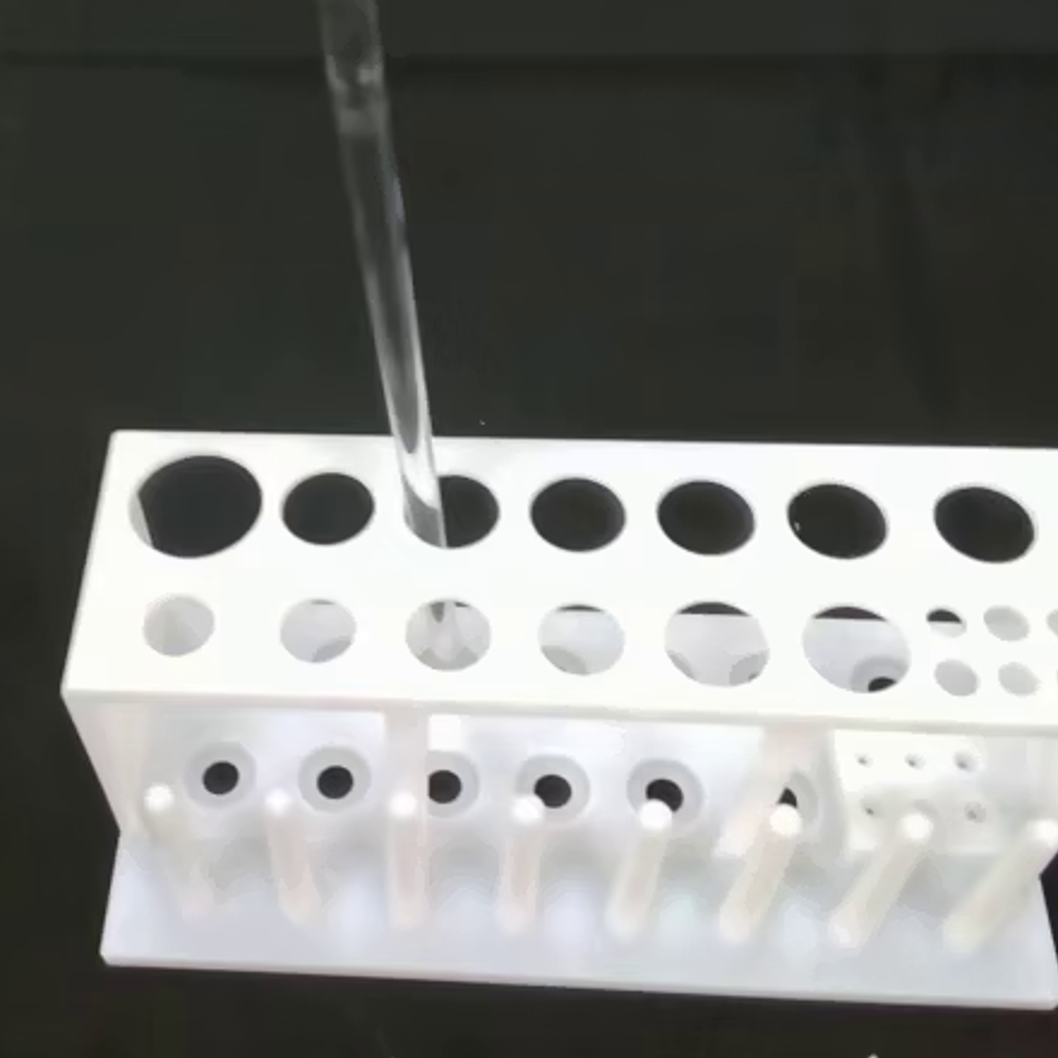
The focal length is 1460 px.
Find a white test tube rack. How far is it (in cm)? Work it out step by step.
Position in the image: (349, 802)
Opposite edges: (575, 984), (592, 442)
Apparent span = √((592 − 575)² + (984 − 442)²) = 542 px
Real span ≈ 13.1 cm
Depth = focal length × real span / apparent span = 1460 × 13.1 / 542 = 35.3 cm
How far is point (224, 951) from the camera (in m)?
0.362
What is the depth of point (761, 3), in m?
0.568
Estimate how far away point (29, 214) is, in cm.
51.9
